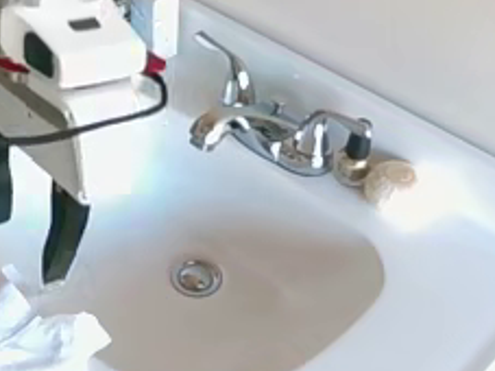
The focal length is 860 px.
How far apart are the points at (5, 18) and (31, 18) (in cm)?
1.9
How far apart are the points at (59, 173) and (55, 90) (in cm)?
6.3
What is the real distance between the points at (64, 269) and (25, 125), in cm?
11.4
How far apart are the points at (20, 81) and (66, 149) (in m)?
0.069
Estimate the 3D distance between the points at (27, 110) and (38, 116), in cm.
1.5
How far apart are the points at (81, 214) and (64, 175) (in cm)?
5.5
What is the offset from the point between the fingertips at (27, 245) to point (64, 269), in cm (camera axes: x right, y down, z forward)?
3.3, 1.1, -3.5
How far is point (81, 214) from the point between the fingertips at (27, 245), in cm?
8.2
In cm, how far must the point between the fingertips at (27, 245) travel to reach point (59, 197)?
9.7
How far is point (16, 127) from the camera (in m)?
0.601
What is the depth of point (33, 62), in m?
0.532
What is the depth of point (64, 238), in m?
0.605
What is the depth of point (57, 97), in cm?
53.0
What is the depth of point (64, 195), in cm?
57.8
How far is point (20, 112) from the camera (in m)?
0.592
